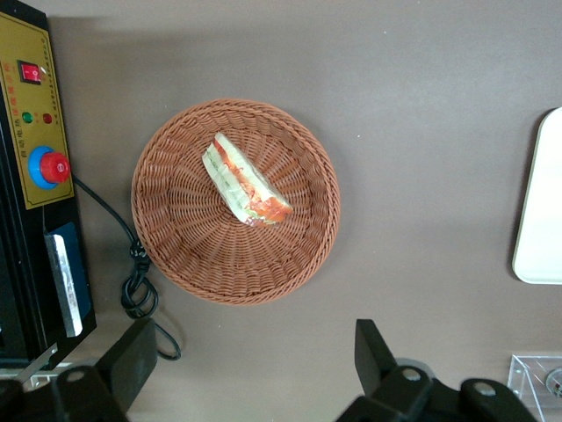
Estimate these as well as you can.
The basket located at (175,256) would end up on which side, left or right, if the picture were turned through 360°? Left.
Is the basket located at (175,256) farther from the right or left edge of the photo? Right.
